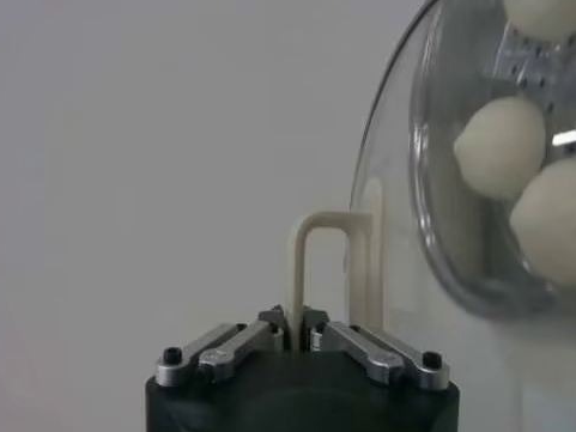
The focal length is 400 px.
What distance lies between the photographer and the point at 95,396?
1.724 feet

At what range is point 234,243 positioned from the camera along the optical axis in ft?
1.761

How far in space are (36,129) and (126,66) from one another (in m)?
0.153

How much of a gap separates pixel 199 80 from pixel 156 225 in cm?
20.9

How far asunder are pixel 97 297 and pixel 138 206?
13.7cm

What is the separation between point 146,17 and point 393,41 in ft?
1.123

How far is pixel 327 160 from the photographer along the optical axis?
0.541 meters

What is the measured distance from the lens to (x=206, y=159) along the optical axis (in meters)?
0.540

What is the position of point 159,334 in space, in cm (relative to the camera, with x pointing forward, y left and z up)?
(53.1, 17.5, -16.2)

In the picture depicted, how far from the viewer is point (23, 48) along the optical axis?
0.532 m

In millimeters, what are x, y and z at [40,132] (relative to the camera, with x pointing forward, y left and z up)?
(532, 344, 116)

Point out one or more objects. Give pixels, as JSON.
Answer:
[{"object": "baozi", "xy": [502, 146]}]

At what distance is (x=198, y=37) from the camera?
541 mm

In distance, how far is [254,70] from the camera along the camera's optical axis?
54.1 centimetres

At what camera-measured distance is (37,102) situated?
1.746ft
